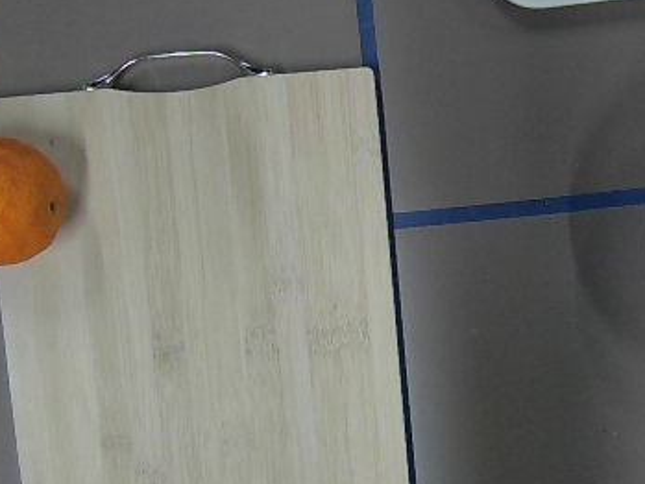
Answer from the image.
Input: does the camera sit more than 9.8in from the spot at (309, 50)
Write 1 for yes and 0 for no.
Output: 1
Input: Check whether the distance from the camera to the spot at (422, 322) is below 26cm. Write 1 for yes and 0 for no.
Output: 0
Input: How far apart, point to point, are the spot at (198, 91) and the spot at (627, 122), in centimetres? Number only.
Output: 26.4
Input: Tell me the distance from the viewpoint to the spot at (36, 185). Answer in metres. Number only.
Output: 0.488
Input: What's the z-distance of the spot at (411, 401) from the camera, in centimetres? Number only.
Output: 53.9
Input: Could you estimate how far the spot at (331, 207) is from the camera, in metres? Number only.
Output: 0.527
